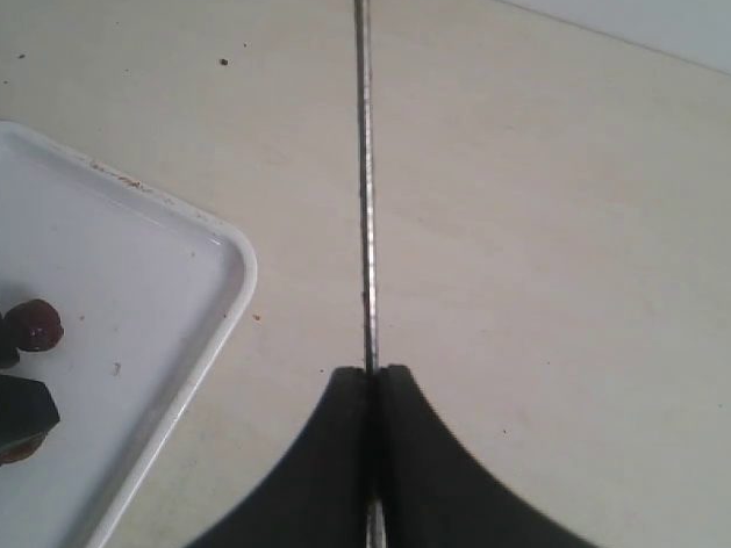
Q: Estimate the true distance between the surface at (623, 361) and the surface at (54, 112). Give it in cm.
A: Just about 33.8 cm.
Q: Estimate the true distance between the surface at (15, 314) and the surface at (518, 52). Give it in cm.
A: Just about 30.5 cm.
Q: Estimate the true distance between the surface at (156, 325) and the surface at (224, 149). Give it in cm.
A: Just about 10.5 cm.
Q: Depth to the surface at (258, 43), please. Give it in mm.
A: 347 mm.
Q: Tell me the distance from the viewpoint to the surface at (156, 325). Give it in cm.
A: It's about 28.7 cm away.
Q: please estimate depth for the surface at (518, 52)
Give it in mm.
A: That's 341 mm.
